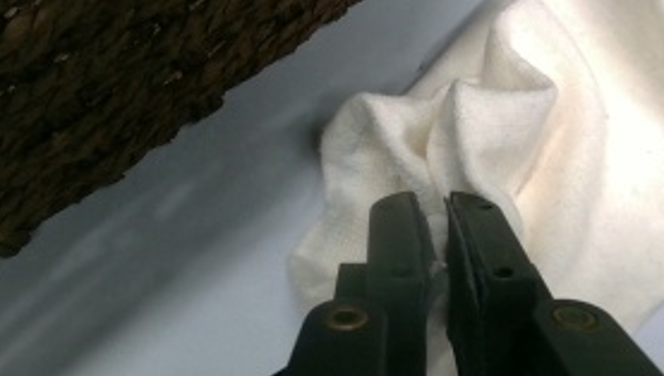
What is the depth value of the fabric at (617, 96)?
=> Approximately 11.3 cm.
Of the two, the spot at (192, 178) and the spot at (363, 293), which is closest to the camera?
=> The spot at (363, 293) is in front.
Any idea how far the spot at (542, 44) is from the fabric at (617, 96)?
=> Close to 2.2 cm.
What's the distance to the spot at (406, 1) from the camera position?
=> The depth is 14.5 cm.
Depth to the spot at (540, 358), please.
=> Maybe 6.3 cm.
Depth check: is the spot at (542, 44) in front of the spot at (231, 116) from the camera's point of view?
=> yes
Does the spot at (245, 374) sit beyond the 8 cm mark from the camera?
=> yes
